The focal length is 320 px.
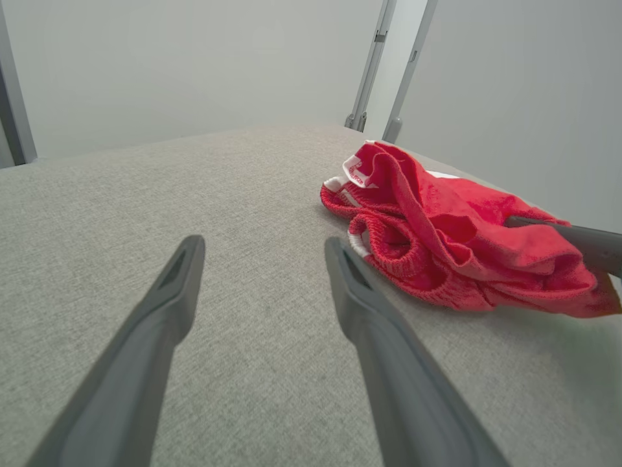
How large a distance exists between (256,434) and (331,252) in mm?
90

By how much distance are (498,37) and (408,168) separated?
886 mm

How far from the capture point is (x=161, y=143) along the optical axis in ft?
1.127

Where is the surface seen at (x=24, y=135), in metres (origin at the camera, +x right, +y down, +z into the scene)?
(-0.491, -0.169, 0.478)

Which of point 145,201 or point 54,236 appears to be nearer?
point 54,236

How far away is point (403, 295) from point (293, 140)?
26.9 cm

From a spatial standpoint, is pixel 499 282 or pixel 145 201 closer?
pixel 499 282

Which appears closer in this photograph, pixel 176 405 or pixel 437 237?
pixel 176 405

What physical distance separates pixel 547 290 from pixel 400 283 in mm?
82

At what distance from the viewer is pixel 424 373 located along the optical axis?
66 millimetres

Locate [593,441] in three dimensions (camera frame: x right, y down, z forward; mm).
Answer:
(149, 109, 176)

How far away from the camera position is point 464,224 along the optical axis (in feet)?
0.649

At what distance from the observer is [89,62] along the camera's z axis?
0.497 meters

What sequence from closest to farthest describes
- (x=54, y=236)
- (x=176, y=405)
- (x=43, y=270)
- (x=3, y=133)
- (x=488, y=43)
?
(x=176, y=405)
(x=43, y=270)
(x=54, y=236)
(x=3, y=133)
(x=488, y=43)

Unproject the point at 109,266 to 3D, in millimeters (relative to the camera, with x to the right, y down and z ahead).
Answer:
(-122, 20, 180)

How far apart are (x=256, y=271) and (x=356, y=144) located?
311 millimetres

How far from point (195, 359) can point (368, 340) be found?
4.24 inches

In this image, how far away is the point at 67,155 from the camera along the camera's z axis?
0.546 m

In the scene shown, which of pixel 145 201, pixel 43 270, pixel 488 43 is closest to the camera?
pixel 43 270

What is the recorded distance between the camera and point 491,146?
965 millimetres

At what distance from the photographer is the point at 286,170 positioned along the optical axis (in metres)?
0.336

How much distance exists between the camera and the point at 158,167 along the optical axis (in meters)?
0.295

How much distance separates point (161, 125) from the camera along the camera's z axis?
2.156 feet
